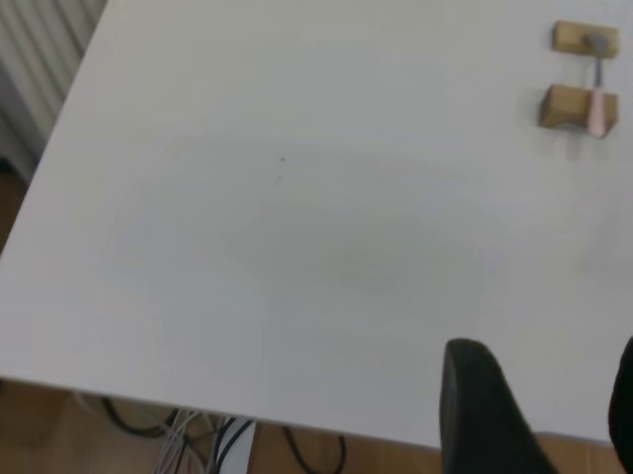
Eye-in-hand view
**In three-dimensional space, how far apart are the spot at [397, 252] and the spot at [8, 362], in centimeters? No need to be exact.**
approx. 32 centimeters

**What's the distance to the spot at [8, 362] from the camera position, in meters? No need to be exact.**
approx. 0.47 meters

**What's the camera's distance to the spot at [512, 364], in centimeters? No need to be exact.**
approx. 48 centimeters

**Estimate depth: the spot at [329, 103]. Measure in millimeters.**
approx. 581 millimeters

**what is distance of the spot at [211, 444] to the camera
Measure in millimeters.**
approx. 1289 millimeters

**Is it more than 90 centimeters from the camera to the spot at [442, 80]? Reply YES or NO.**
NO

